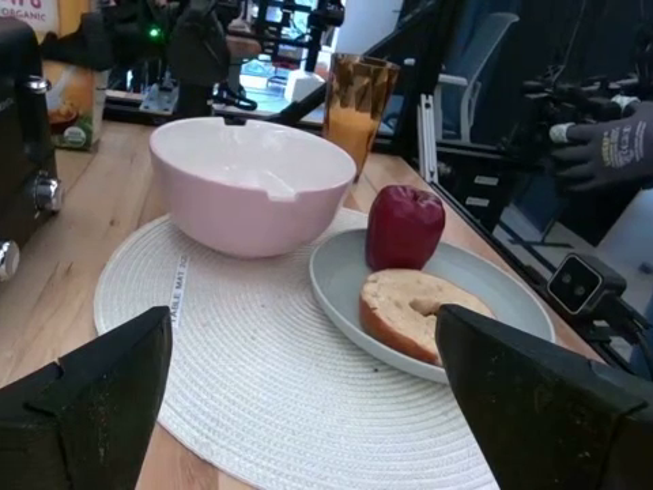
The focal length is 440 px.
**Question:** Holding the gripper still, which way must the apple be shifted, right or left as the camera sees it, to end up at the gripper? Format: JSON
**Answer:** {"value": "left"}

**Question:** Taking the apple as zero, is the gripper's sideways error toward the camera's right or left? Format: JSON
**Answer:** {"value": "left"}

